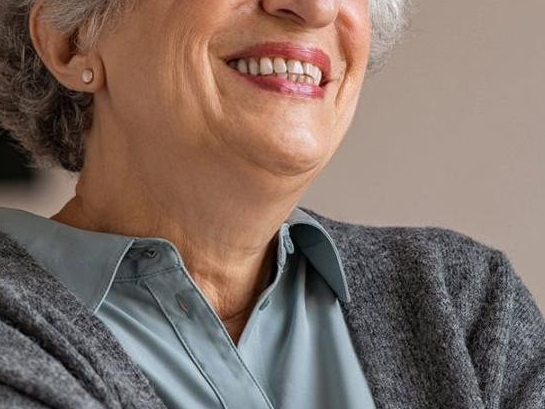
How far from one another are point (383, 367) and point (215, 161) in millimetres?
218

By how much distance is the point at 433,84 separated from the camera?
358cm

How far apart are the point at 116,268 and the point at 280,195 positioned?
0.50 ft

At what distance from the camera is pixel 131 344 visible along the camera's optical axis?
4.20 feet

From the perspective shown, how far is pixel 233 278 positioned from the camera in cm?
140

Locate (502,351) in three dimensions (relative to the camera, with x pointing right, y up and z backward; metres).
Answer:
(0.19, -0.12, -1.36)

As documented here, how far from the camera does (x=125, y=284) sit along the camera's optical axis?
4.35 feet

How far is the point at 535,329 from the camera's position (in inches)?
56.1

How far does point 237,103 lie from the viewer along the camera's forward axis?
52.1 inches

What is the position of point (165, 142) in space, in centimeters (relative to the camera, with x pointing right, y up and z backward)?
(-9, 5, -135)

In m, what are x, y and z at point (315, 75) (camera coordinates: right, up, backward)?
(0.04, 0.11, -1.36)

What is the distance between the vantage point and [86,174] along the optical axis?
1467 millimetres

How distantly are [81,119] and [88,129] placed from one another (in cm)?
1

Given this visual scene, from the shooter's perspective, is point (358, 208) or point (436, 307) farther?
point (358, 208)

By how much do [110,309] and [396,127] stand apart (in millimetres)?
2318

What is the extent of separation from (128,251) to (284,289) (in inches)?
6.6

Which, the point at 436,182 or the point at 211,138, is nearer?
the point at 211,138

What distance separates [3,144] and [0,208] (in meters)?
2.53

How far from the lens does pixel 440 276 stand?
4.57 feet

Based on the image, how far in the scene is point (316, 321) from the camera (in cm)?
139

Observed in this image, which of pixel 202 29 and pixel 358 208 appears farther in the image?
pixel 358 208
